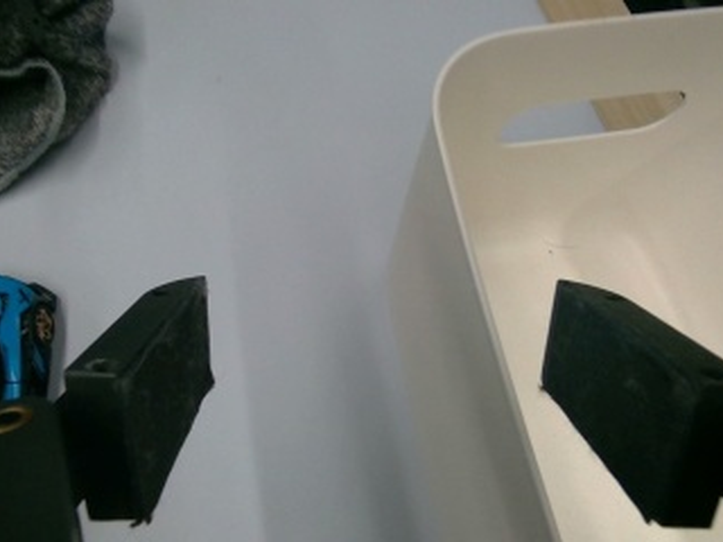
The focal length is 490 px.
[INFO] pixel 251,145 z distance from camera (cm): 31.3
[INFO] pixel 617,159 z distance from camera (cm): 26.1
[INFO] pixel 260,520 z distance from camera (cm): 23.1
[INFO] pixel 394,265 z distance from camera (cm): 26.1
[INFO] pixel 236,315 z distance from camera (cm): 26.9
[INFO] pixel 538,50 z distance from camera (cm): 18.7
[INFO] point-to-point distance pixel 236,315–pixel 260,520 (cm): 10.4
